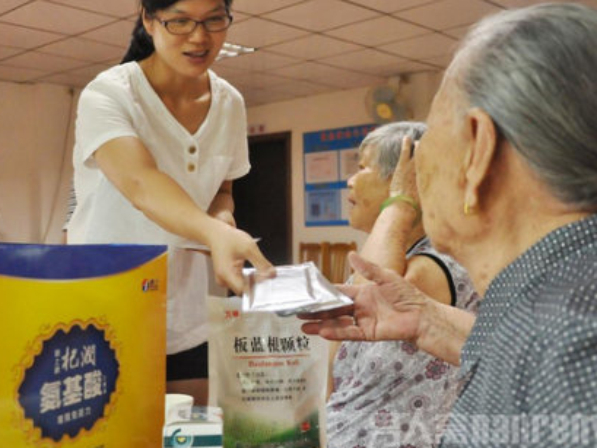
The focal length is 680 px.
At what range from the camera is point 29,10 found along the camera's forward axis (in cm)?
437

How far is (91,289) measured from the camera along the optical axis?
0.78 metres

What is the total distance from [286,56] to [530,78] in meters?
5.11

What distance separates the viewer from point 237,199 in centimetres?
845

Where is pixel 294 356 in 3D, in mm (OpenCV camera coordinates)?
(-6, 189, 982)

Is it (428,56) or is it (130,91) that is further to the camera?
(428,56)

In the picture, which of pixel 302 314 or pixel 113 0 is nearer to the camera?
pixel 302 314

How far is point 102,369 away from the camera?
2.61 ft

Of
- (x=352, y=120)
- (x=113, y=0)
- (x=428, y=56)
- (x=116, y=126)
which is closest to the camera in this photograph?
(x=116, y=126)

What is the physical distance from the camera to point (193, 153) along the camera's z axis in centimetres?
144

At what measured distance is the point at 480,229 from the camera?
2.74ft

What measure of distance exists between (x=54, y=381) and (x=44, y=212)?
21.0 ft

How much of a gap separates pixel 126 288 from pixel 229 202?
2.57 ft

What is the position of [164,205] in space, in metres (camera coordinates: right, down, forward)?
(-0.24, -0.03, 1.20)

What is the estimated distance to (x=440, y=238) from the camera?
3.01 ft

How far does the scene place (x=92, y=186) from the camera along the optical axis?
138 centimetres

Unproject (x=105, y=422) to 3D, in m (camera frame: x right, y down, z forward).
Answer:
(-0.22, 0.23, 0.79)

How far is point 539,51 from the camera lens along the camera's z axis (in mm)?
716

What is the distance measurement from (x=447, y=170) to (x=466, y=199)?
6 cm

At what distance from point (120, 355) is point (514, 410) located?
0.45 metres

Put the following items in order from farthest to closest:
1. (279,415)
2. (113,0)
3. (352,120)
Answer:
(352,120) → (113,0) → (279,415)

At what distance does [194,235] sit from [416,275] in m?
0.61

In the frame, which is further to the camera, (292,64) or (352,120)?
(352,120)
